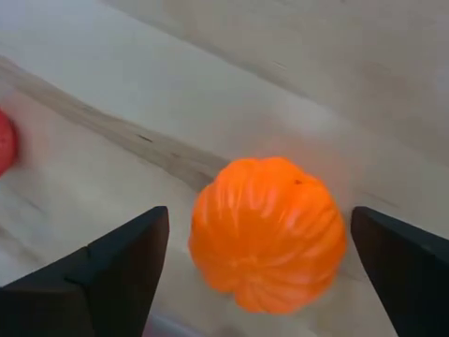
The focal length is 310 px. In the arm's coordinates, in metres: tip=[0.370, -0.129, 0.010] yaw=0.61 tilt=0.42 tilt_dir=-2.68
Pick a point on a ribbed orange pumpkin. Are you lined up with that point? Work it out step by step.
Ribbed orange pumpkin: at (267, 239)
Going straight down, the gripper lands at: (270, 219)
Gap right in the picture ≈ 0.005 m
Gap up in the picture ≈ 0.004 m
Picture right, in the arm's axes = (cos(yaw), sin(yaw)) = (cos(0.61), sin(0.61)) = (0.820, 0.573)
Picture up, in the arm's axes = (-sin(yaw), cos(yaw)) = (-0.573, 0.820)
Move = gap right · picture right + gap up · picture up = 0.005 · (0.820, 0.573) + 0.004 · (-0.573, 0.820) = (0.002, 0.006) m
Target = tip + move = (0.370, -0.129) + (0.002, 0.006) = (0.372, -0.123) m
Length of the move = √(0.002² + 0.006²) = 0.006 m
Lined up (within 0.02 m)? 0.006 < 0.02, so yes
